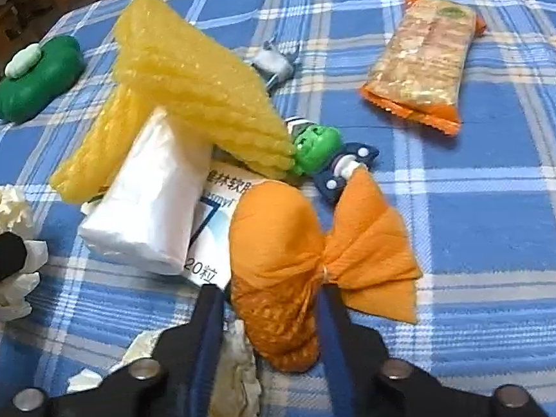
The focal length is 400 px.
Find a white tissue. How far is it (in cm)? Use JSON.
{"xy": [142, 220], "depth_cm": 12.5}
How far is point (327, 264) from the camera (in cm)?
12.5
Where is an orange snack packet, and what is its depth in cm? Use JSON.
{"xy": [414, 80], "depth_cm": 16.6}
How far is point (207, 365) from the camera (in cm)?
8.8
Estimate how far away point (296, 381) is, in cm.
12.4
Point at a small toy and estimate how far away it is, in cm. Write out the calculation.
Pixel: (324, 156)
Opposite edges: (302, 174), (338, 131)
Size in pixels = √((338 - 302)² + (174 - 131)²) = 56 px
Real size ≈ 2.3 cm
Depth = focal length × real size / size in pixels = 400 × 2.3 / 56 = 16.4 cm
